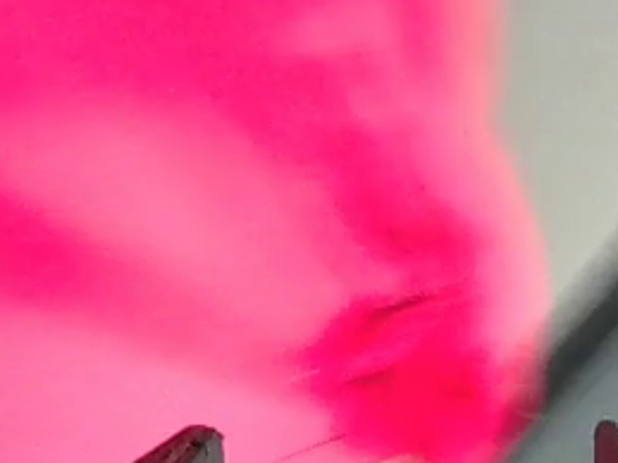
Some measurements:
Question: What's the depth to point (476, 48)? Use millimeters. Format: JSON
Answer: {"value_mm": 226}

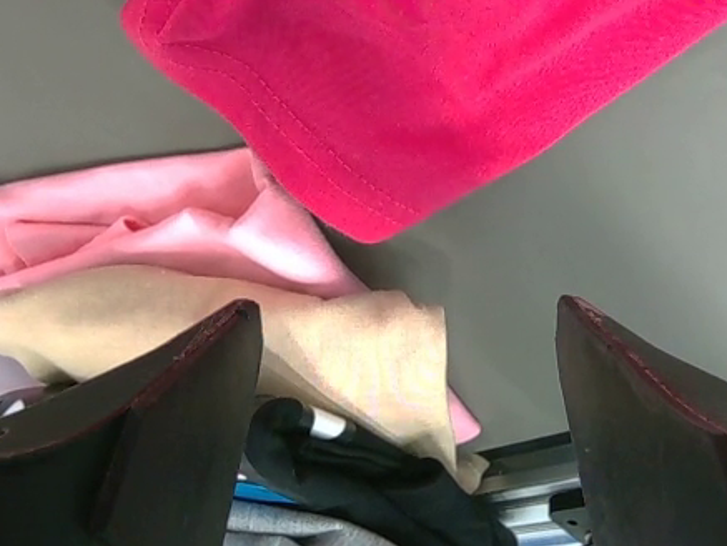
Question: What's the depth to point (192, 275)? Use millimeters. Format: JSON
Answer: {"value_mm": 240}

